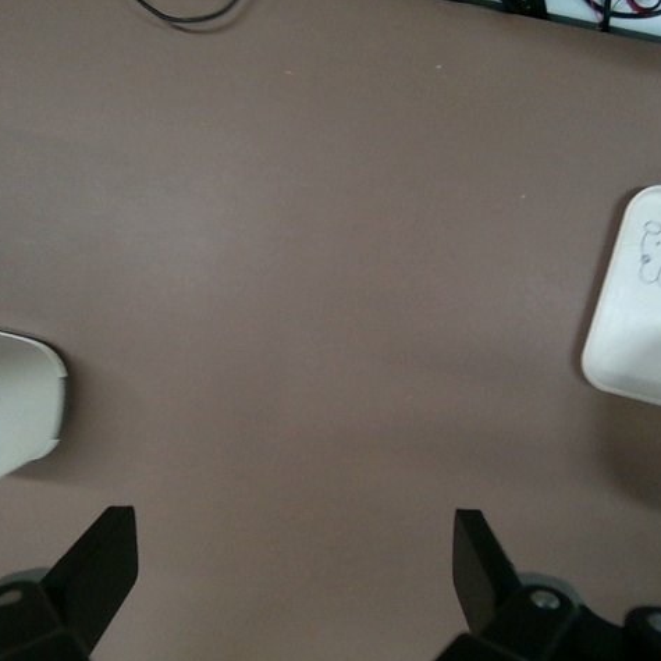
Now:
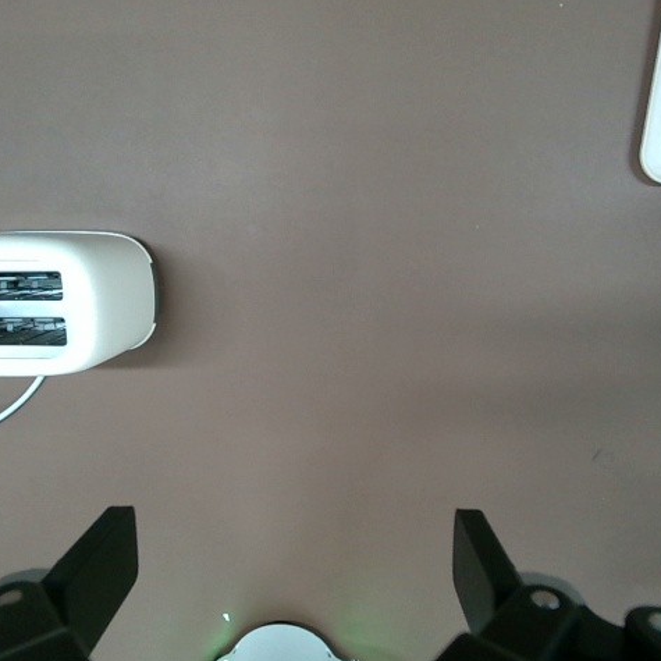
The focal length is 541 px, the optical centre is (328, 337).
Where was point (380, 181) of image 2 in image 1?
[316, 334]
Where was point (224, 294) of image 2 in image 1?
[135, 419]
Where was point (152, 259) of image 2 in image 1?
[66, 371]
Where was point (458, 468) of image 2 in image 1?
[352, 642]
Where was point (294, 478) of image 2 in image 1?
[176, 623]
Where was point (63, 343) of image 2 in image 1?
out of view
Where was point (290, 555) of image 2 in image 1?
out of view
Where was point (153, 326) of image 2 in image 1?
[53, 442]
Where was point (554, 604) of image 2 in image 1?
on the gripper
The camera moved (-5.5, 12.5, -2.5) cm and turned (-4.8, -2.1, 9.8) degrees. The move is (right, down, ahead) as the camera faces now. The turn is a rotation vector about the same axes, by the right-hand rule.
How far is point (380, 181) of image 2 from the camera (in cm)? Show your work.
Match in image 1: (316, 334)
Lens distortion: small
Without the rotation = (316, 334) rotated by (4.8, 2.1, -9.8) degrees = (332, 289)
Shift in y = 289 − 181 = 108 px
Pixels from centre = 289 − 337 = -48 px
Depth = (focal length × move down − pixels from centre × move ahead) / shift = (541 × 12.5 − (-48) × (-2.5)) / 108 = (6762.5 − 120) / 108 = 6642.5 / 108 = 61.5 cm
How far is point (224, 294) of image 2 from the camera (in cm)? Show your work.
Match in image 1: (135, 419)
Lens distortion: small
Without the rotation = (135, 419) rotated by (4.8, 2.1, -9.8) degrees = (172, 402)
Shift in y = 402 − 294 = 108 px
Pixels from centre = 402 − 337 = 65 px
Depth = (focal length × move down − pixels from centre × move ahead) / shift = (541 × 12.5 − 65 × (-2.5)) / 108 = (6762.5 − (-162.5)) / 108 = 6925 / 108 = 64.1 cm
